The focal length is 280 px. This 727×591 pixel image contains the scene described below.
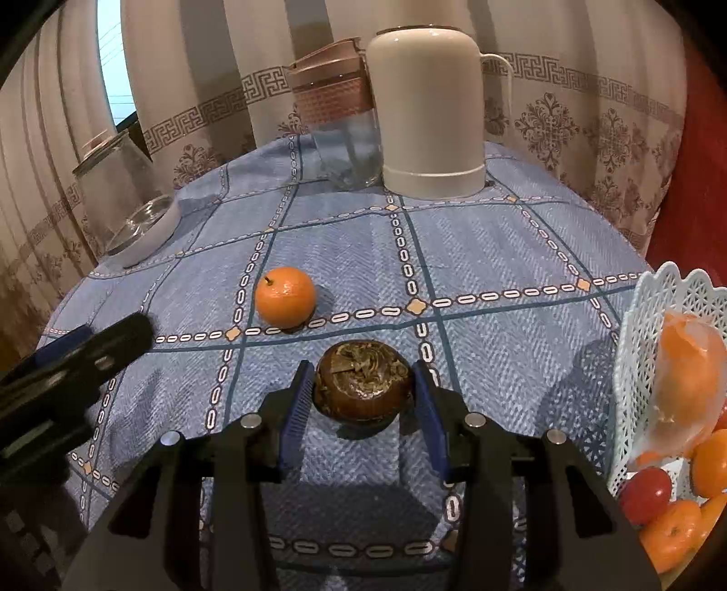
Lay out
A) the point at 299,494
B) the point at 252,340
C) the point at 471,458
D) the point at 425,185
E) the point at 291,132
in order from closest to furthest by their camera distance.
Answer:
1. the point at 471,458
2. the point at 299,494
3. the point at 252,340
4. the point at 425,185
5. the point at 291,132

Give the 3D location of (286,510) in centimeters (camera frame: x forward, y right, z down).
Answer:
(9.7, -3.3, 9.7)

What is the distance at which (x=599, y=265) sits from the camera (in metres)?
0.163

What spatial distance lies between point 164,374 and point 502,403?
0.220 metres

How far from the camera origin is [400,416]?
4.90 inches

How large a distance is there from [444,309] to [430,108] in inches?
7.45

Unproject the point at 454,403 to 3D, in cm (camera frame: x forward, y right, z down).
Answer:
(8.5, 3.2, 3.5)

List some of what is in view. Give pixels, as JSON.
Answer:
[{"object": "white lattice basket", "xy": [645, 346]}]

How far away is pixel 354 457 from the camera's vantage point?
11.4 cm

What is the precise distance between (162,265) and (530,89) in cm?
62.8

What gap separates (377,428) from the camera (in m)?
0.122

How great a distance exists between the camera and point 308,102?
238mm

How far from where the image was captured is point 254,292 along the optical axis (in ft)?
0.673

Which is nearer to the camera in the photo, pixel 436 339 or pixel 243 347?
pixel 436 339

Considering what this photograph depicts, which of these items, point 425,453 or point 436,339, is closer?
point 425,453

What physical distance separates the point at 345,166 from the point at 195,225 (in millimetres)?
224

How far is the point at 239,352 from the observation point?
170 millimetres

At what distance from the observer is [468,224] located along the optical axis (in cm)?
21.9
